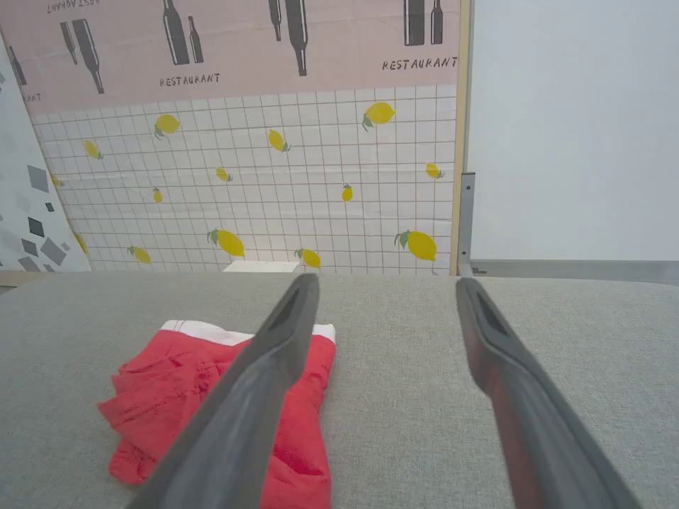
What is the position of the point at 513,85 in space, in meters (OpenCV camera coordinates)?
(0.460, -0.450, 0.879)

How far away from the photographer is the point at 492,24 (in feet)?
2.748

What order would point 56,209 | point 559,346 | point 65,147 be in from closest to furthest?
1. point 559,346
2. point 65,147
3. point 56,209

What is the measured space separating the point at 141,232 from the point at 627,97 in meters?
1.481

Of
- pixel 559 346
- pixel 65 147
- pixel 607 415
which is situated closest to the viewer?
pixel 607 415

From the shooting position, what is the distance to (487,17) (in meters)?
0.834

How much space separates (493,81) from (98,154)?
116.5cm

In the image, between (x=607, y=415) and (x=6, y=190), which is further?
(x=6, y=190)

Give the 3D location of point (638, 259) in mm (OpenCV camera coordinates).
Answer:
(913, 17, 975)

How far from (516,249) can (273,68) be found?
86.8cm

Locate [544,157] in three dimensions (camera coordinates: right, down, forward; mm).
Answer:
(579, -274, 930)

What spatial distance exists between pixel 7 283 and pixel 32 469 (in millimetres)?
1666

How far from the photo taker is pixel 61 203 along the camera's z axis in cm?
122.9

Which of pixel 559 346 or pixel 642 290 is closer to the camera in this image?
pixel 559 346

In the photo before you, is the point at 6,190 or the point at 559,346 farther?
the point at 6,190

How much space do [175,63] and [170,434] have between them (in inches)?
39.05

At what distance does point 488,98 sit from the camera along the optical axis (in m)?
0.907

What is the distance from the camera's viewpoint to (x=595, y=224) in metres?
0.967

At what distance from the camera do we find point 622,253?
0.980 m

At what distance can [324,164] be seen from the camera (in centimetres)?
95.2

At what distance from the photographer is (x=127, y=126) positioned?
104.7 cm

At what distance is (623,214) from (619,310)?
79.5 cm

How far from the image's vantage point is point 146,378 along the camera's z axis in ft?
0.828
